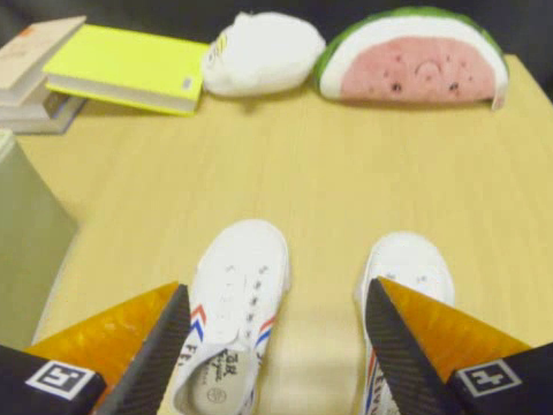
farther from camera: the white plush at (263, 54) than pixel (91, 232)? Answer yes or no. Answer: Yes
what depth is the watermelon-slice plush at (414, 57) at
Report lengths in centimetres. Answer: Approx. 43.1 centimetres
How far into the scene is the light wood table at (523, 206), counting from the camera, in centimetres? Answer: Approx. 35.6 centimetres
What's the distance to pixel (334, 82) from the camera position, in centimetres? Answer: Approx. 49.4 centimetres
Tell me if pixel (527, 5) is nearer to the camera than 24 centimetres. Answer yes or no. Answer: No
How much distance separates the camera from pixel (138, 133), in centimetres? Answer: Approx. 51.5 centimetres
